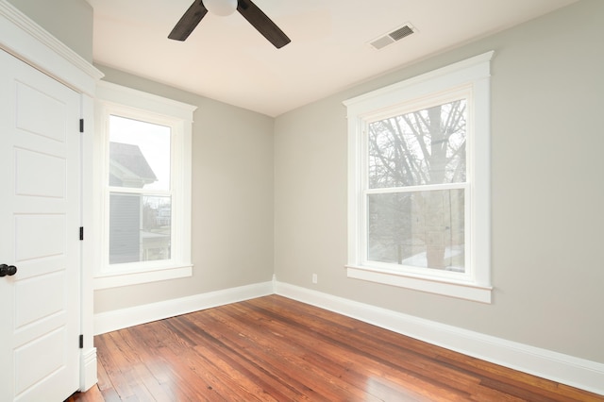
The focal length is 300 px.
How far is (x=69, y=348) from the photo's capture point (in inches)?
82.1

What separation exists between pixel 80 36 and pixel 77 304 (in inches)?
77.2

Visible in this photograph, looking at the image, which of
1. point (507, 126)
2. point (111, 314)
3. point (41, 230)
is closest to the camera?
point (41, 230)

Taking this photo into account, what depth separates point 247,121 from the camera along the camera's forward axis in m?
4.60

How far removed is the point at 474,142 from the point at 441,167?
0.40 metres

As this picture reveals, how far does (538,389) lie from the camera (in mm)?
2178

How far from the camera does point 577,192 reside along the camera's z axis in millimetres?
2258

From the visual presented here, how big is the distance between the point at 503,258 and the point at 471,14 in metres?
2.04

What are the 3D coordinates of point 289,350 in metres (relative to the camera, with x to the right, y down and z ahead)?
(-0.12, 1.39, 2.79)

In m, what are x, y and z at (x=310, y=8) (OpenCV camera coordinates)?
(0.07, -1.50, 2.35)

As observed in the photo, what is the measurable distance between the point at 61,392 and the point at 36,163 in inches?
59.7

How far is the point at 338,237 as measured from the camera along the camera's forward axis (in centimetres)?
395

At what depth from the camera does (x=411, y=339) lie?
3049 mm

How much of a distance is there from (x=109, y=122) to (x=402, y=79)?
3.31 metres

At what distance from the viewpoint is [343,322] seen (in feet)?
11.6

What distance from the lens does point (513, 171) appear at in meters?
2.56

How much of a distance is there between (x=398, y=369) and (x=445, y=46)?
2.96m

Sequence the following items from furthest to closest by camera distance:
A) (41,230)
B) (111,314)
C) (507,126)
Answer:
(111,314) → (507,126) → (41,230)

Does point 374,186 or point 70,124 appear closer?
point 70,124

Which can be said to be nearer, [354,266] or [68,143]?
[68,143]

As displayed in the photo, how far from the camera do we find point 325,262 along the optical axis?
4105mm

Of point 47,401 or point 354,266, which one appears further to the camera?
point 354,266

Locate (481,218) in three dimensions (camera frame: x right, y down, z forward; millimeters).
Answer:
(1622, 157, 2707)
